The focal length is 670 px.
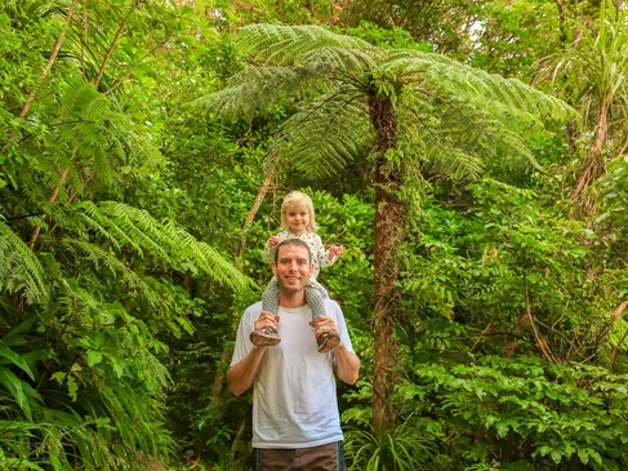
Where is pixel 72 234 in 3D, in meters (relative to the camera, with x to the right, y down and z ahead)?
(-1.32, -0.01, 3.64)

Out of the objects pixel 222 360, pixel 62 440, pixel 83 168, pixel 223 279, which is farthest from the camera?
pixel 222 360

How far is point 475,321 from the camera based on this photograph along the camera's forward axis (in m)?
5.53

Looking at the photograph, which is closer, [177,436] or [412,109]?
[412,109]

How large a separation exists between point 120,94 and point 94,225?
1.15 m

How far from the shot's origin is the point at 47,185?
3.32m

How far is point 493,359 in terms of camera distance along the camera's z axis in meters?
4.42

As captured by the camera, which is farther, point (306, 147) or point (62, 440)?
point (306, 147)

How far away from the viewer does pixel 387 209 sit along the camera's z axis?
4428 mm

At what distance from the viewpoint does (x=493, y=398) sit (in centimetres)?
433

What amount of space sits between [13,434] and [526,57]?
9.58 m

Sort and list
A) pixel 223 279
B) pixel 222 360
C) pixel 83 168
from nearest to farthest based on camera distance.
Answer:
1. pixel 83 168
2. pixel 223 279
3. pixel 222 360

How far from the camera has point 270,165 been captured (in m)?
5.44

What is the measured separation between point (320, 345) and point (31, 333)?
1749mm

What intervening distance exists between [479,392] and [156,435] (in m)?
1.86

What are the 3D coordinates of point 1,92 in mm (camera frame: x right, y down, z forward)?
(-1251, -574, 2660)

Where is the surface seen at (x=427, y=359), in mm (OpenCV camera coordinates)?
(867, 947, 5164)

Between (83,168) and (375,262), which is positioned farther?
(375,262)

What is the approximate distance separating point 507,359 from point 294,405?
2666 millimetres

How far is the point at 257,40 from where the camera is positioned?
455 cm

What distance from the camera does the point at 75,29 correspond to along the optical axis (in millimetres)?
3572

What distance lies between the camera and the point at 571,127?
704 centimetres

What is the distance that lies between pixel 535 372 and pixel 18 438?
112 inches
